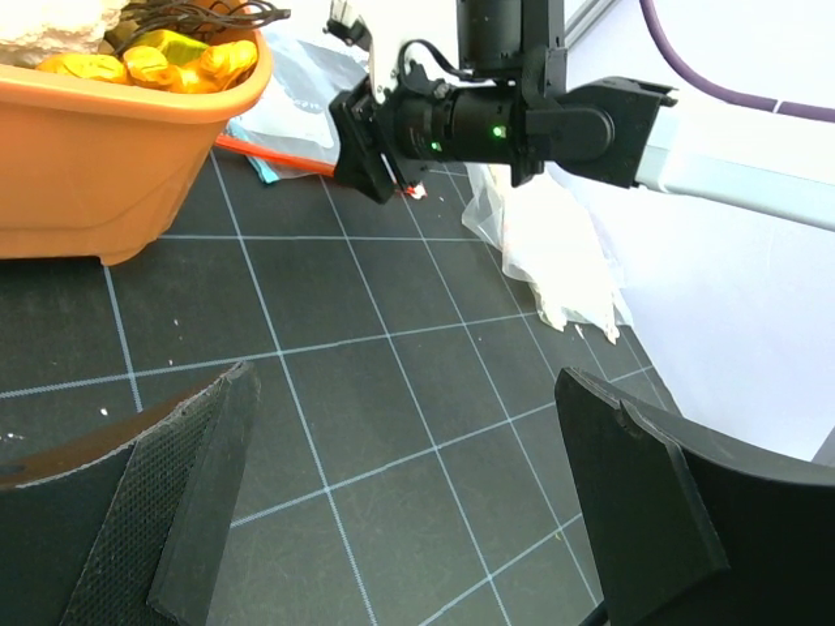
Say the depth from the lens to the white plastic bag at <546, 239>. roughly 27.5 inches
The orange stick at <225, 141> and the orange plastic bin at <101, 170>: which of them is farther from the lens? the orange stick
